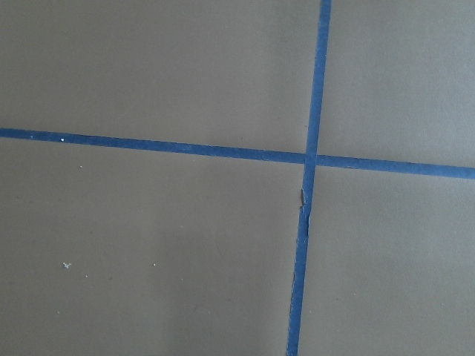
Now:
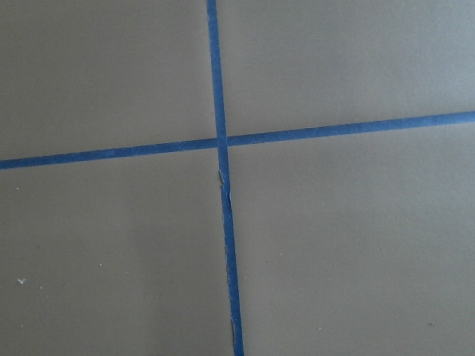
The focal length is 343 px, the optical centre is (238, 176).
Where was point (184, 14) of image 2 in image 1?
[294, 15]
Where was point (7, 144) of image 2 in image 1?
[78, 117]
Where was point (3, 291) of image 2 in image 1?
[45, 272]
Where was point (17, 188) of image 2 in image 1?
[80, 166]
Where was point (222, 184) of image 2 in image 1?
[302, 204]
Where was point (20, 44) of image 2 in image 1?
[112, 15]
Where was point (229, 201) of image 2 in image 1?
[307, 224]
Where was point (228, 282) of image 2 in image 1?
[291, 312]
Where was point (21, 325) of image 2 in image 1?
[58, 312]
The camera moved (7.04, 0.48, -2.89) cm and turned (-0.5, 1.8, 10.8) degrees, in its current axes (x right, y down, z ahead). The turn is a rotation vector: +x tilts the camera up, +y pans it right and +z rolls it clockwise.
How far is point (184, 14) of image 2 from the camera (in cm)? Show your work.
In image 1: (294, 15)
Lens distortion: small
Corrected for the turn = (294, 15) rotated by (0.5, -1.8, -10.8) degrees = (252, 5)
Shift in x = 252 − 184 = 68 px
Pixels from centre = 252 − 238 = 14 px
Depth = (focal length × move right − pixels from centre × move ahead) / shift = (343 × 7.04 − 14 × (-2.89)) / 68 = (2414.72 − (-40.46)) / 68 = 2455.18 / 68 = 36.1 cm
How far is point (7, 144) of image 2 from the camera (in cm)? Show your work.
In image 1: (78, 117)
Lens distortion: small
Corrected for the turn = (78, 117) rotated by (0.5, -1.8, -10.8) degrees = (56, 146)
Shift in x = 56 − 7 = 49 px
Pixels from centre = 56 − 238 = -182 px
Depth = (focal length × move right − pixels from centre × move ahead) / shift = (343 × 7.04 − (-182) × (-2.89)) / 49 = (2414.72 − 525.98) / 49 = 1888.74 / 49 = 38.5 cm
